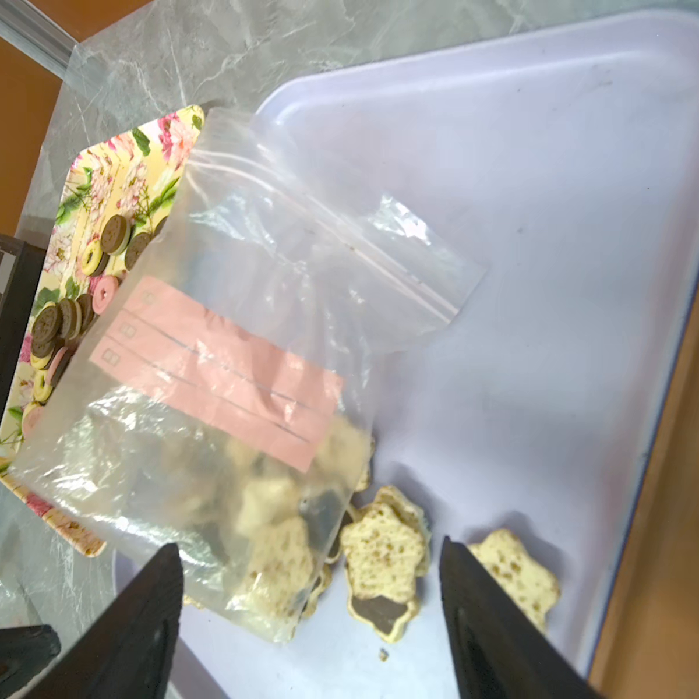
Which of the floral tray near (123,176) and the ziploc bag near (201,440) is closer to the fingertips? Answer: ziploc bag
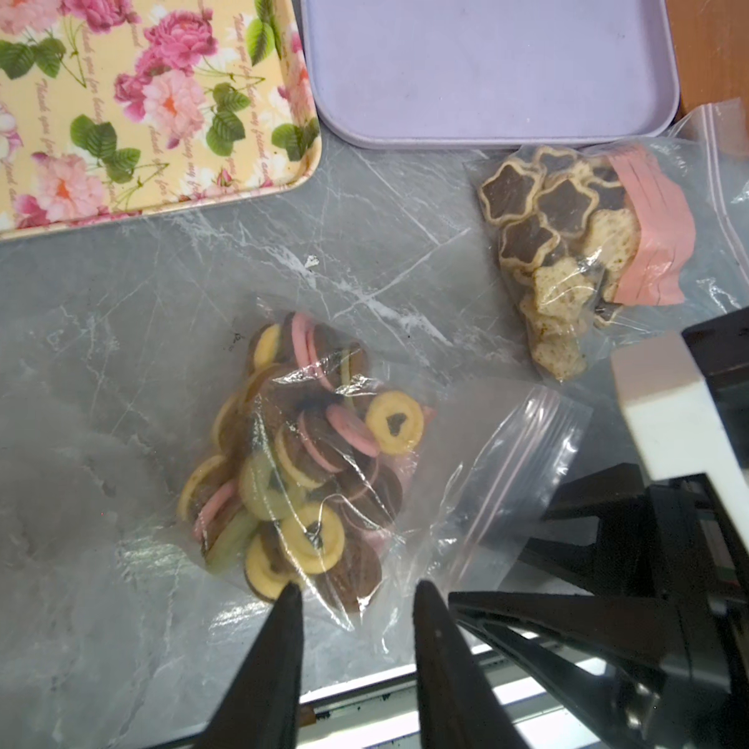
Which of the small ziploc bag near (306,505) and the lilac tray near (430,73) is closer to the fingertips? Answer: small ziploc bag
